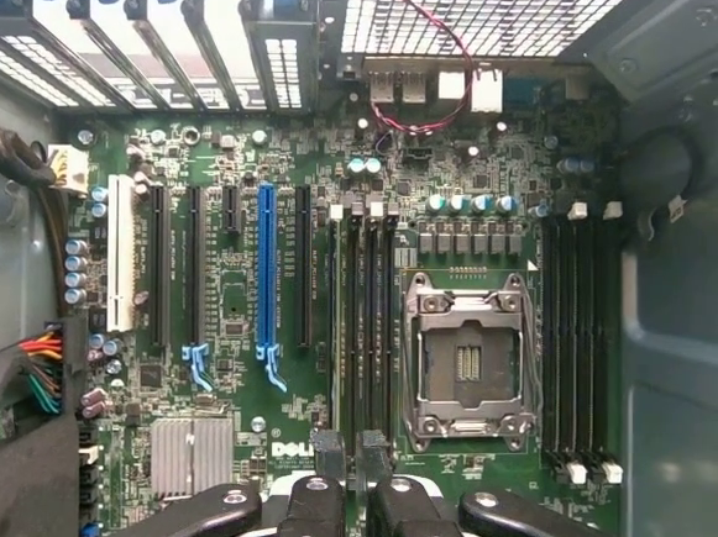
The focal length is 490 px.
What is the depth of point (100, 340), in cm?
27.3
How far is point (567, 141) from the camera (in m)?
0.29
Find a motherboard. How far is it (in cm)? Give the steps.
Pixel: (292, 279)
Endpoints: (88, 317), (614, 308)
Size in pixels = sqrt((614 - 88)^2 + (317 - 308)^2) = 526 px
Real size: about 30.7 cm
Depth = focal length * real size / size in pixels = 490 * 30.7 / 526 = 28.6 cm
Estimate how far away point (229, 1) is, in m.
0.18
